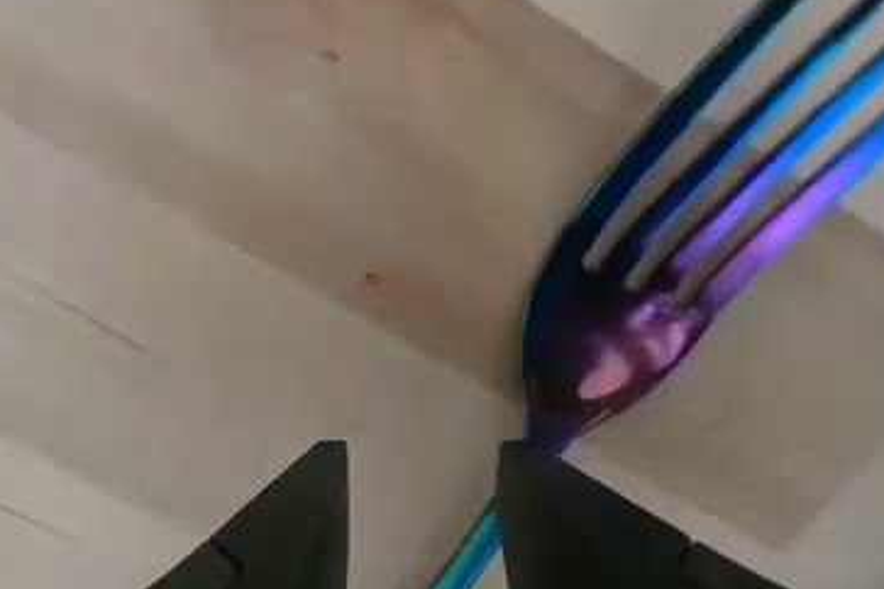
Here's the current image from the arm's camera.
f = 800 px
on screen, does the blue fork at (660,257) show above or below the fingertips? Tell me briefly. In the picture, the blue fork at (660,257) is above the fingertips.
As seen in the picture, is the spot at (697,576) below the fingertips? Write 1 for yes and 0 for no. 1.
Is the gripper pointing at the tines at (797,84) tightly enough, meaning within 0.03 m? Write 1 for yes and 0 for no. 0
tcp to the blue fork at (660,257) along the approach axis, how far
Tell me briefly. Looks like 0.006 m.
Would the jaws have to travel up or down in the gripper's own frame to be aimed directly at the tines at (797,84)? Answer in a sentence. You'd move up.
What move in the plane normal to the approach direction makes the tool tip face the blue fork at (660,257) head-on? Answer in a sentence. Translate 0.029 m right and 0.028 m up.
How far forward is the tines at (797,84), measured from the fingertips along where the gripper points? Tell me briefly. 0.005 m or so.
